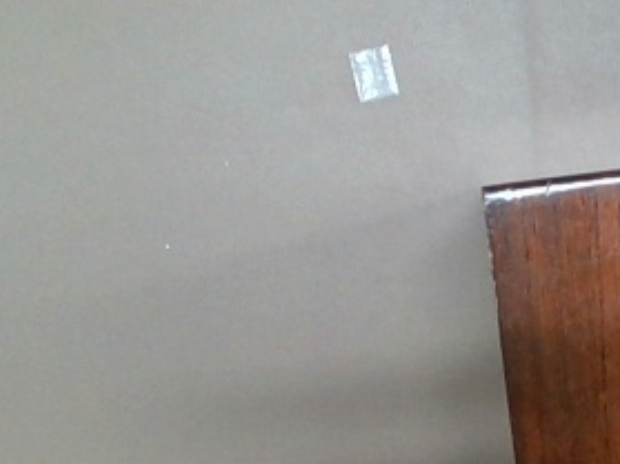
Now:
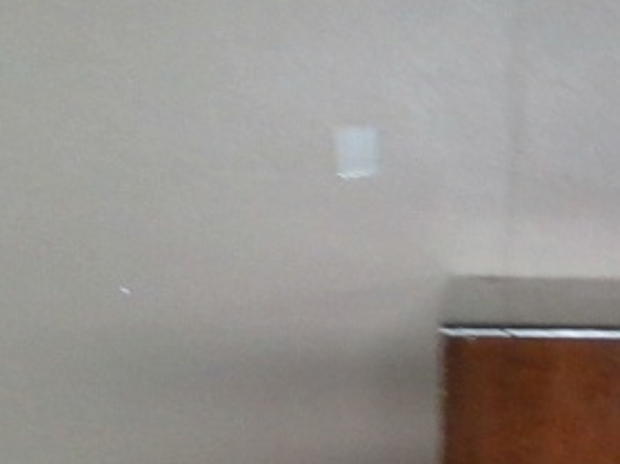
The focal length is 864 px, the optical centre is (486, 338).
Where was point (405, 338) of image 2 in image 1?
[451, 255]
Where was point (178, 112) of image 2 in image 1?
[194, 61]
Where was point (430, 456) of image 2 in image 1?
[488, 370]
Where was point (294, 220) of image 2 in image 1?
[322, 153]
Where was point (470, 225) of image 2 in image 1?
[496, 132]
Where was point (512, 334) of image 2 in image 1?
[552, 187]
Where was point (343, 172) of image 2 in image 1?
[363, 95]
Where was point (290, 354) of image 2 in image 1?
[336, 287]
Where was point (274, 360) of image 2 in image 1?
[322, 295]
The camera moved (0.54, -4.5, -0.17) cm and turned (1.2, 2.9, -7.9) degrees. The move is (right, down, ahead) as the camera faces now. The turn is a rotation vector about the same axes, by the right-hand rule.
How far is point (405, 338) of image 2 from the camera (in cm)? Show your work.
Match in image 1: (451, 255)
Lens distortion: small
With the camera's turn undone = (451, 255) rotated by (-1.2, -2.9, 7.9) degrees = (418, 266)
Shift in y = 266 - 338 = -72 px
Pixels from centre = 266 - 338 = -72 px
Depth = (focal length * move down - pixels from centre * move ahead) / shift = (864 * (-4.5) - (-72) * (-0.17)) / (-72) = (-3888 - 12.24) / (-72) = -3900.24 / (-72) = 54.2 cm
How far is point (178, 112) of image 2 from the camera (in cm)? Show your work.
Match in image 1: (194, 61)
Lens distortion: small
With the camera's turn undone = (194, 61) rotated by (-1.2, -2.9, 7.9) degrees = (187, 35)
Shift in y = 35 - 112 = -77 px
Pixels from centre = 35 - 338 = -303 px
Depth = (focal length * move down - pixels from centre * move ahead) / shift = (864 * (-4.5) - (-303) * (-0.17)) / (-77) = (-3888 - 51.51) / (-77) = -3939.51 / (-77) = 51.2 cm
